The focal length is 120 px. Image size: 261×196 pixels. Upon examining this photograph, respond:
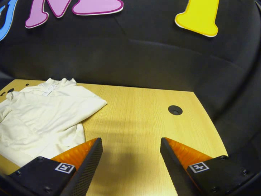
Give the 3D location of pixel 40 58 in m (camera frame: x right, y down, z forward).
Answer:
(-0.393, -0.187, 0.359)

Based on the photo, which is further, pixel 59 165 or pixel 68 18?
pixel 68 18

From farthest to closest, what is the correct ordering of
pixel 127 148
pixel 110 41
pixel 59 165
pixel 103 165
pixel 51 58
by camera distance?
pixel 51 58
pixel 110 41
pixel 127 148
pixel 103 165
pixel 59 165

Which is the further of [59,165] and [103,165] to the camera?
[103,165]

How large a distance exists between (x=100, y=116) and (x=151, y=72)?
0.837 feet

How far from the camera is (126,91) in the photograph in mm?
474

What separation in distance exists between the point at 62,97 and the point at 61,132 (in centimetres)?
17.5

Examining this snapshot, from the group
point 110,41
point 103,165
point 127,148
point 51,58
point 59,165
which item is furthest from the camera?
point 51,58

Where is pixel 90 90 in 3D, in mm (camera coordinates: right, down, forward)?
(-170, -37, 470)

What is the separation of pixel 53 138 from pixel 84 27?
14.55 inches

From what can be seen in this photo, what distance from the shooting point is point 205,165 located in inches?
2.49

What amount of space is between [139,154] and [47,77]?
1.848 feet

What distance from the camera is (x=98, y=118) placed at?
34.8 centimetres

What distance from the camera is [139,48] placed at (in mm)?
337

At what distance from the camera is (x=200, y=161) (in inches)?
2.98

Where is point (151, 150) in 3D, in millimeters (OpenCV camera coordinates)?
(54, 153, 265)

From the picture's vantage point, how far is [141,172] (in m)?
0.215

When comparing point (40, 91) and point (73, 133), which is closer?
point (73, 133)

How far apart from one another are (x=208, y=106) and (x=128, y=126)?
1.545ft

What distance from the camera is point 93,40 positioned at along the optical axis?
1.022 feet

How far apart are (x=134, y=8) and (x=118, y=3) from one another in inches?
1.80

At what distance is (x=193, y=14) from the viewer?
21.5cm

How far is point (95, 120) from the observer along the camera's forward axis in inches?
13.46
